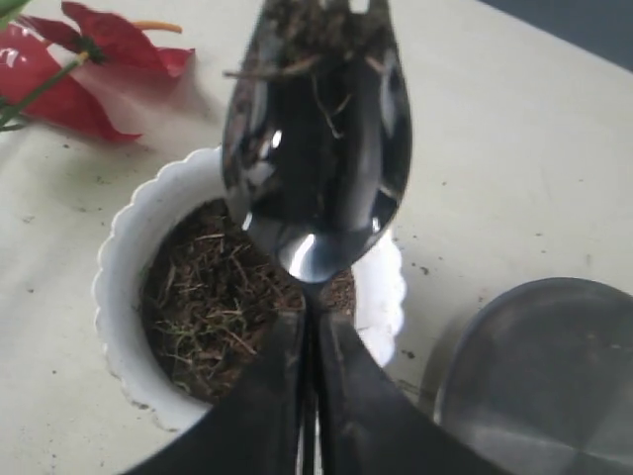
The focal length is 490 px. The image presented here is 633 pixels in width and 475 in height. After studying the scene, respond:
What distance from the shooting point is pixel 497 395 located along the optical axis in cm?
29.2

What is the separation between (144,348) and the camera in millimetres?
199

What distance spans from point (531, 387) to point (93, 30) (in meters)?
0.317

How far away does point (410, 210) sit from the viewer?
0.326 m

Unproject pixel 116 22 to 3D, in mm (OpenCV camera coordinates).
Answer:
(-95, -93, 235)

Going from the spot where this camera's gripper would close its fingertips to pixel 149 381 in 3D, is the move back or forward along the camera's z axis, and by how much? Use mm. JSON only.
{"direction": "forward", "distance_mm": 65}

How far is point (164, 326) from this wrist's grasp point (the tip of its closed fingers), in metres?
0.107

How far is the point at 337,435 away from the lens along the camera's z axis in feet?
0.223

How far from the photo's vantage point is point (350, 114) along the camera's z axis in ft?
0.337

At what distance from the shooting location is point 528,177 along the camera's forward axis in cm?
35.4

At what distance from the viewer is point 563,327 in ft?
1.017

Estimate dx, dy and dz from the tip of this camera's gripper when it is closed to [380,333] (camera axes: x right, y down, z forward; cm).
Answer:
(2.8, 1.8, 8.7)

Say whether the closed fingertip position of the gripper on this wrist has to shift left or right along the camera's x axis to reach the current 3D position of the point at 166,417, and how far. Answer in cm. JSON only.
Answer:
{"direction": "left", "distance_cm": 5.3}

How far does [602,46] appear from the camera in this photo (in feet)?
1.327

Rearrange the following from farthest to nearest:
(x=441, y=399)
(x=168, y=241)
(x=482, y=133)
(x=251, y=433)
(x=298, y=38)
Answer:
(x=482, y=133) → (x=441, y=399) → (x=168, y=241) → (x=298, y=38) → (x=251, y=433)

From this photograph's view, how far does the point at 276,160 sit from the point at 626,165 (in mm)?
368

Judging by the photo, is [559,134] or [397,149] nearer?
[397,149]

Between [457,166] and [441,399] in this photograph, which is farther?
[457,166]

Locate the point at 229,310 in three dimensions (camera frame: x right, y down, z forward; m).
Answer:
(-0.038, 0.041, 0.215)

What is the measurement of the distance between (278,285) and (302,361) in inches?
5.53

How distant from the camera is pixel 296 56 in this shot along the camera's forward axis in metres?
0.100

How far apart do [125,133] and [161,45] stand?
69 mm

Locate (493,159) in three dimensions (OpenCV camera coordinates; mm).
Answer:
(128, -41, 353)

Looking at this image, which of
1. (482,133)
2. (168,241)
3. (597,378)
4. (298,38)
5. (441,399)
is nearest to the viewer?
(298,38)

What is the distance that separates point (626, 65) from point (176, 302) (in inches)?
16.11

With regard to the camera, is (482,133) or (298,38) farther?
(482,133)

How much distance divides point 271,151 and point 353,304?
0.140 m
